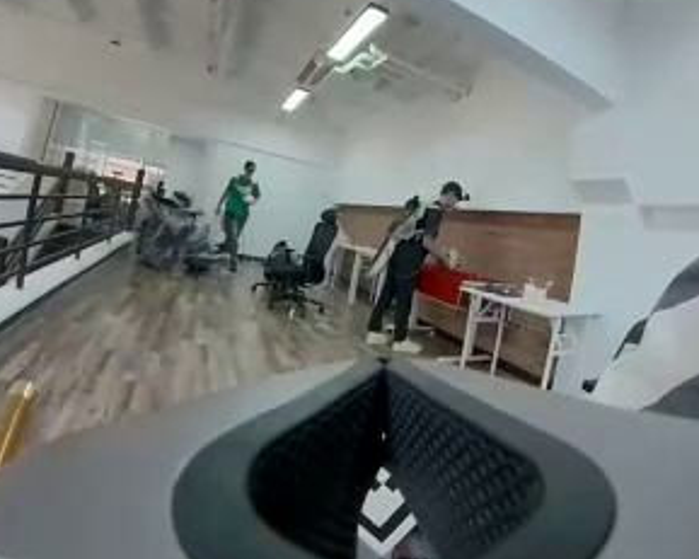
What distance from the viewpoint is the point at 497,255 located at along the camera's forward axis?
3247mm

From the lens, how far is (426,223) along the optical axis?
3.31m

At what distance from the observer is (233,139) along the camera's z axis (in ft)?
18.42

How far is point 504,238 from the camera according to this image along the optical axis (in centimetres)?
316.2

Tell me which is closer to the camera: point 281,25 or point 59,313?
point 59,313

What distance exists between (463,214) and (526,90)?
1404mm

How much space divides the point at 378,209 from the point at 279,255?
1675 mm

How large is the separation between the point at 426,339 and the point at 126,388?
8.942 feet

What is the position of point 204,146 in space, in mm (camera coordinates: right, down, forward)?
(-2436, -2097, 5535)

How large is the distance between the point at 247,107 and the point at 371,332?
4.28 metres

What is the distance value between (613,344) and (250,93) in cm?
589.7

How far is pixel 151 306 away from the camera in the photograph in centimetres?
308.0

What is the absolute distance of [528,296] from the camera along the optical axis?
2.38 m

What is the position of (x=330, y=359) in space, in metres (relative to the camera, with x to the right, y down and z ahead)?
(-0.151, 0.625, 2.907)

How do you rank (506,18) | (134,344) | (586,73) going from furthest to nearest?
(134,344)
(586,73)
(506,18)

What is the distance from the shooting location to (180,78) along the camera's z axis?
5.17m

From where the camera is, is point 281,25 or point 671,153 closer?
point 671,153

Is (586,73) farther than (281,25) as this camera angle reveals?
No

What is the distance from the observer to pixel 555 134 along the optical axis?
2.56 metres

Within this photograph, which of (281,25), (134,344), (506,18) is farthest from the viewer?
(281,25)

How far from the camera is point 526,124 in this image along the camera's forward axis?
2.82 meters

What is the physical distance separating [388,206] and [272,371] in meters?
3.12

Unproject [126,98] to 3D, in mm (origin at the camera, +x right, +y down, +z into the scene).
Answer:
(-3741, -2769, 5006)
